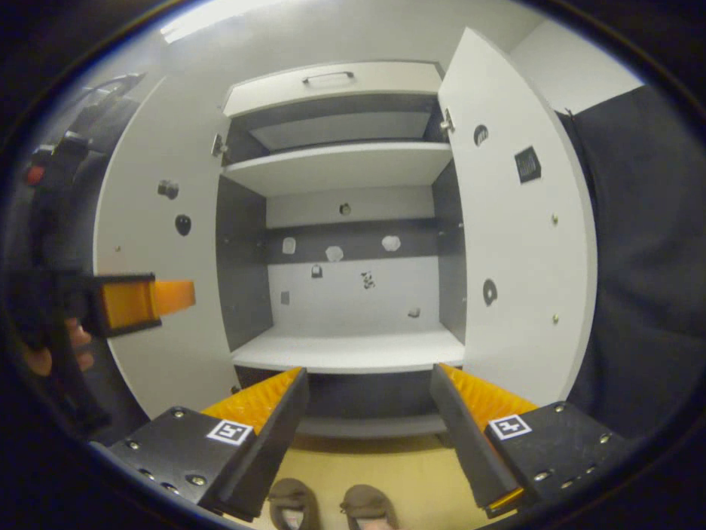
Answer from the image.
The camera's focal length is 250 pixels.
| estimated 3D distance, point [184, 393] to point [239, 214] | 46.2 centimeters |
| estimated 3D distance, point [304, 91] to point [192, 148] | 26.5 centimeters |
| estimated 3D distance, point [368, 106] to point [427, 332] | 64.7 centimeters |
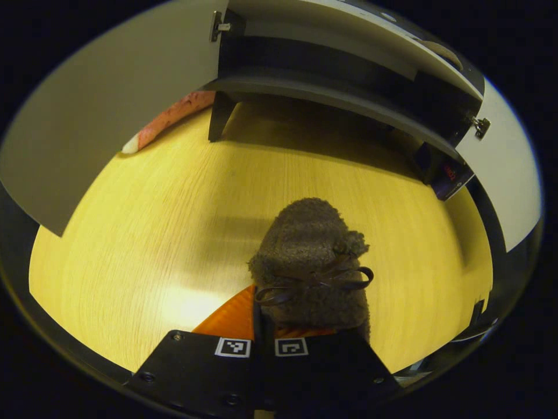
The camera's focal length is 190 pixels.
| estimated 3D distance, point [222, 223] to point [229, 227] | 0.9 centimeters |
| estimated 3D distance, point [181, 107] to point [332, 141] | 30.2 centimeters |
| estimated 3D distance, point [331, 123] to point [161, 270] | 44.9 centimeters |
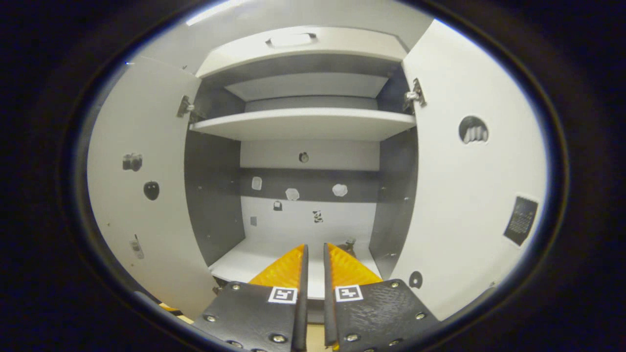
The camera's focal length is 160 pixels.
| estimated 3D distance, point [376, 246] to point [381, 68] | 57.4 centimeters |
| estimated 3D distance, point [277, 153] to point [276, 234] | 35.2 centimeters |
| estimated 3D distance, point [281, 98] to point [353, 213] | 54.0 centimeters |
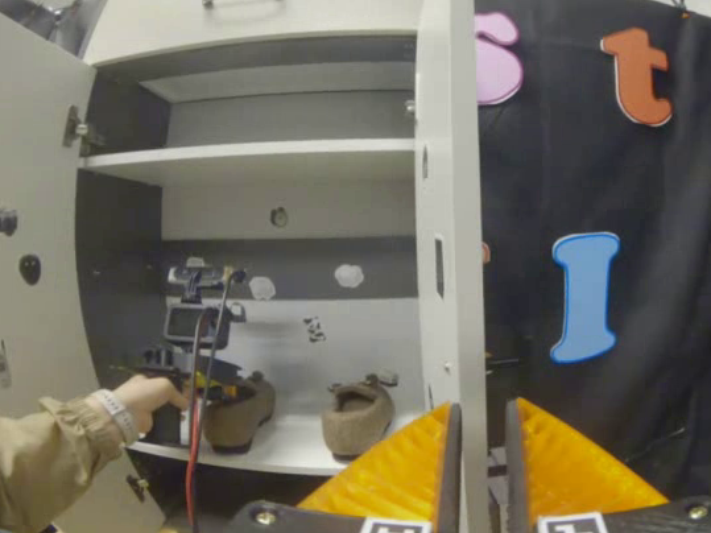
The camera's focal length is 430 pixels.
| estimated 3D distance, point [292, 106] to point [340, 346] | 50.2 centimeters |
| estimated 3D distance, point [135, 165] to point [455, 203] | 49.9 centimeters |
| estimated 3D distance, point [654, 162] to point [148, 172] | 96.2 centimeters |
